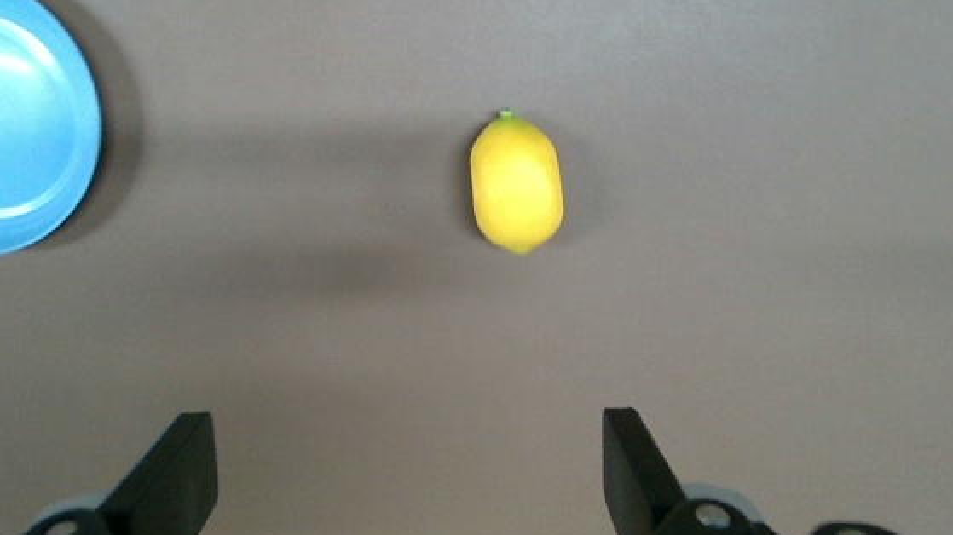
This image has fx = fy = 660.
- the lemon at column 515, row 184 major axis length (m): 0.091
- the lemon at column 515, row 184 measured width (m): 0.056
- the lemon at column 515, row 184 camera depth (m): 0.398
